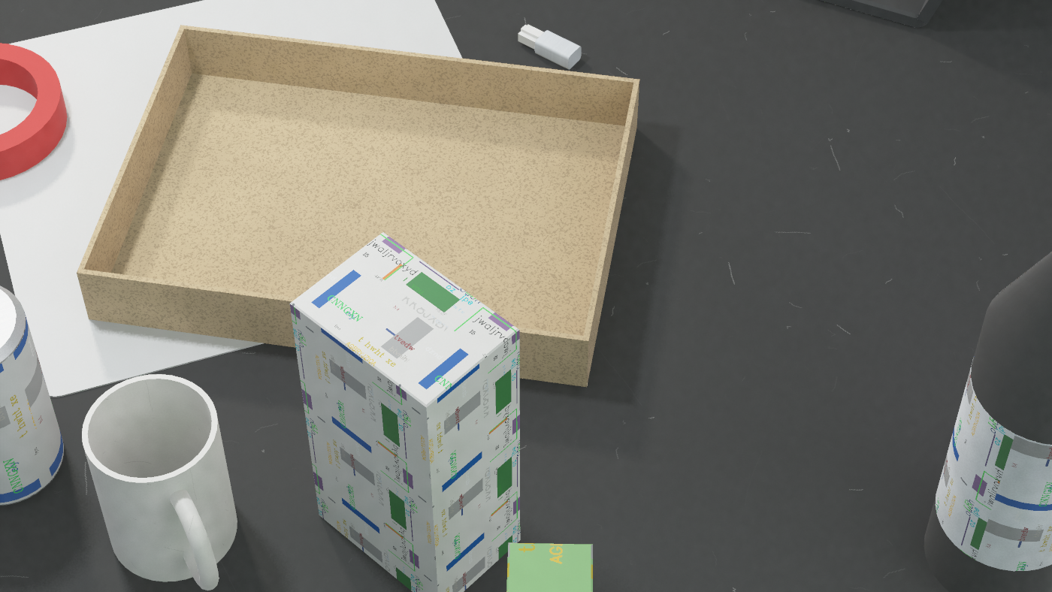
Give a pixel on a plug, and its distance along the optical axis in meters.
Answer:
[551,46], 1.330 meters

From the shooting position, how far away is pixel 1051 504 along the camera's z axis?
987 millimetres

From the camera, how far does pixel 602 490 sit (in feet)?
3.65

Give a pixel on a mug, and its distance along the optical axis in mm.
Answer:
[170,504], 1023 mm

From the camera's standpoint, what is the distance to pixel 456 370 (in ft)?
3.07

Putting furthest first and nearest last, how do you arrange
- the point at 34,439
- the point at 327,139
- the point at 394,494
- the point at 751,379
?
the point at 327,139, the point at 751,379, the point at 34,439, the point at 394,494

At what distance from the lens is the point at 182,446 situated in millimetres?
1092

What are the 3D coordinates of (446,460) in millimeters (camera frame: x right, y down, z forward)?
(-38, 80, 969)

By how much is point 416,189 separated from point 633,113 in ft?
0.47

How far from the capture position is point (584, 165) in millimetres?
1270

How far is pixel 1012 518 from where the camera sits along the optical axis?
3.278 ft

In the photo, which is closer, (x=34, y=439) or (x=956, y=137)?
(x=34, y=439)

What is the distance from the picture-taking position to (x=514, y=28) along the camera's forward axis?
135.9 cm

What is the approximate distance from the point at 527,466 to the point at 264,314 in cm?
17.8

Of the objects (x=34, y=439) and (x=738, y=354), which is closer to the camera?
(x=34, y=439)

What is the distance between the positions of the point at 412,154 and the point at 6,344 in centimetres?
33.8

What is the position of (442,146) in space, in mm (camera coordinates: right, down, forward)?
(-53, -96, 1281)

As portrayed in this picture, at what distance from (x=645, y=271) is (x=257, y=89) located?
0.29 metres

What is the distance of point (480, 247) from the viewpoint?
1225 millimetres
